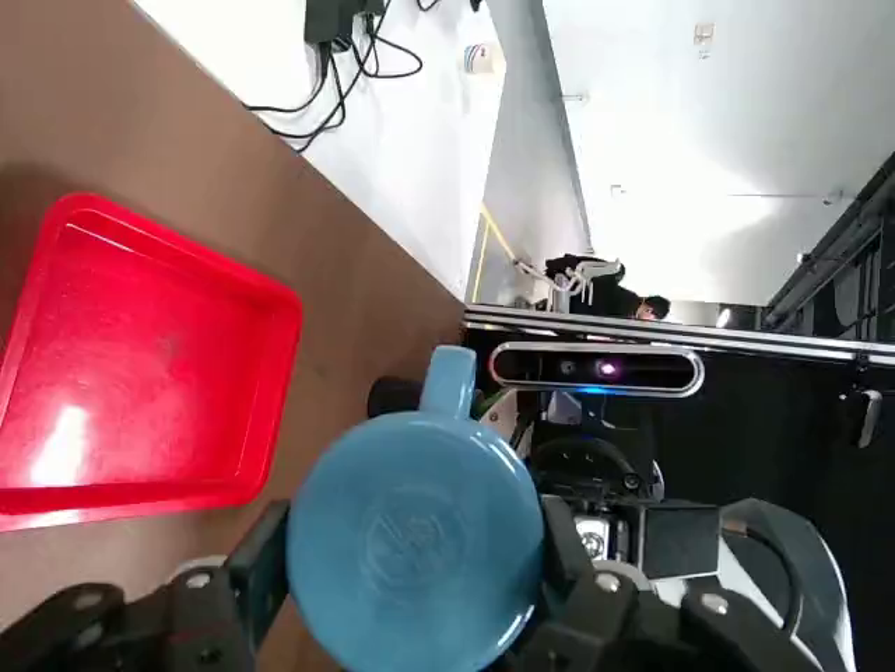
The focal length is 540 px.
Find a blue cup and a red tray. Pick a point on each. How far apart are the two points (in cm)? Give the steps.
Blue cup: pixel (414, 539), depth ~ 13.0 cm
Red tray: pixel (150, 353), depth ~ 52.7 cm
Difference across the image ~ 28.7 cm
Depth difference = 52.7 - 13.0 = 39.7 cm
Distance = sqrt(difference across the image**2 + depth difference**2) = sqrt(28.7**2 + 39.7**2) = 49.0 cm
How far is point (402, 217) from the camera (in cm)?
100.4
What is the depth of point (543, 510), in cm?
13.7
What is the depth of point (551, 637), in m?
0.080
